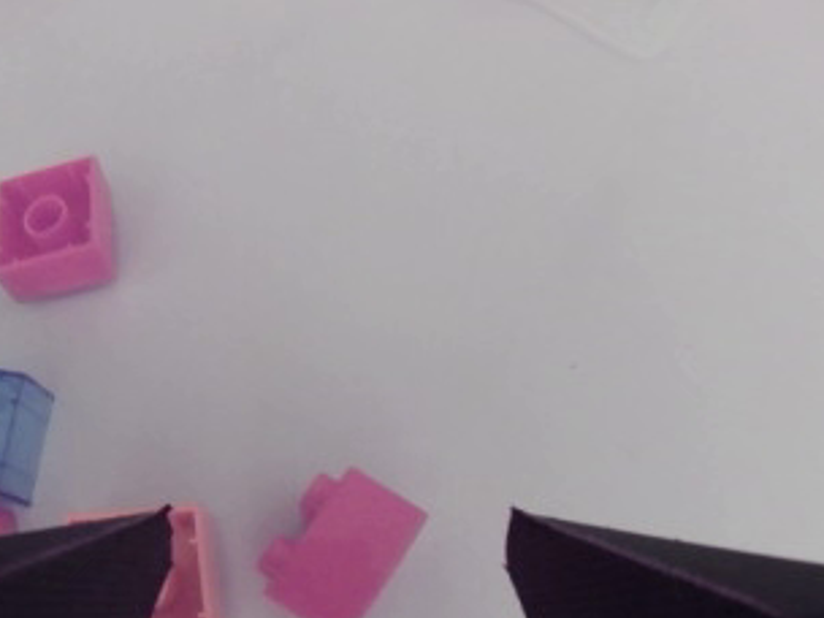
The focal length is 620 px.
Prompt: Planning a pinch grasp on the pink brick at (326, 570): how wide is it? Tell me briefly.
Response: Maybe 1.9 centimetres.

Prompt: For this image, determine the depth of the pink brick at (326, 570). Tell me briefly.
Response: Estimated at 11.5 centimetres.

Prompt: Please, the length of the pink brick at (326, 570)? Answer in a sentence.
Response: It's about 3.0 centimetres long.

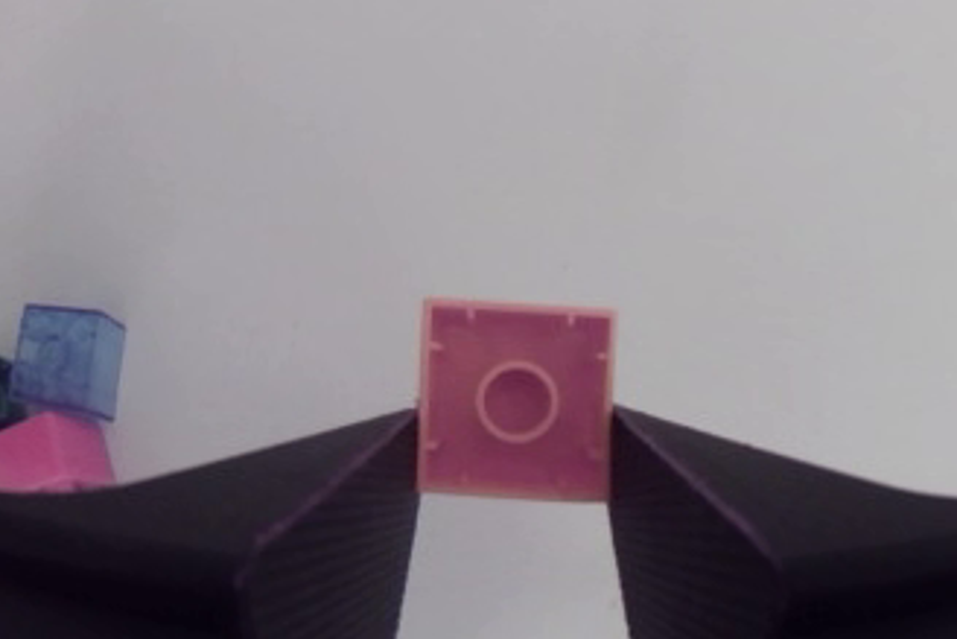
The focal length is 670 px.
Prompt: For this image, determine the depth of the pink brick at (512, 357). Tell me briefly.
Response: Estimated at 10.0 centimetres.

